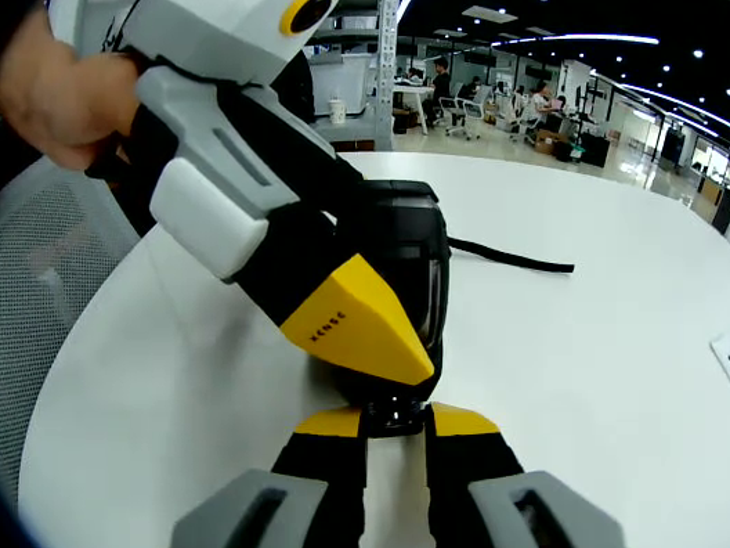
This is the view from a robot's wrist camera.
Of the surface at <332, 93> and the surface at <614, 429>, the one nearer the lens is the surface at <614, 429>.
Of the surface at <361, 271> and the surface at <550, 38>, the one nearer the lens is the surface at <361, 271>.
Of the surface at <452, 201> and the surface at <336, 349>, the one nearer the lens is the surface at <336, 349>.
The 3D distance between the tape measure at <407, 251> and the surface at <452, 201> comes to 23.5 cm.
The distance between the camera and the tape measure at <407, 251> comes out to 9.9 cm.
